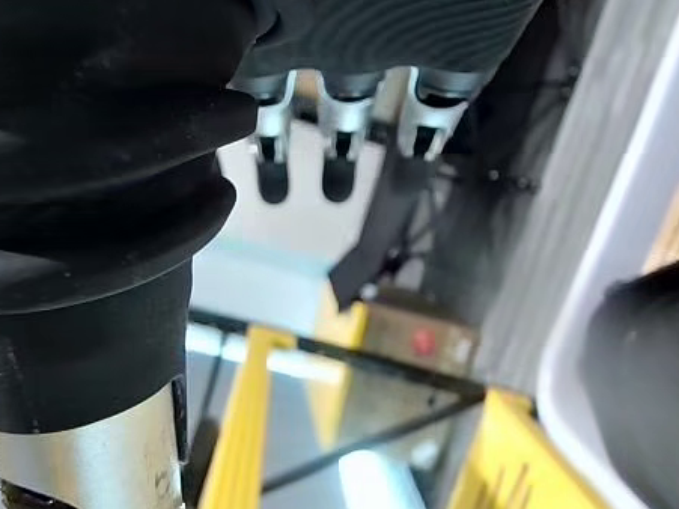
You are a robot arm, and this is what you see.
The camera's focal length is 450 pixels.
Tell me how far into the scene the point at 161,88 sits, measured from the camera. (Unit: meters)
Approximately 0.052 m
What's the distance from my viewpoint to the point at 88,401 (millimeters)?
Approximately 69 mm
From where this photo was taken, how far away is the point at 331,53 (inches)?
Approximately 3.6 in
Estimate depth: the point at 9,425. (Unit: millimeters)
Approximately 66 mm
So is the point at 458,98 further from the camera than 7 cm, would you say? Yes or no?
Yes
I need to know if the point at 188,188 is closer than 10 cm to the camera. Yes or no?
Yes
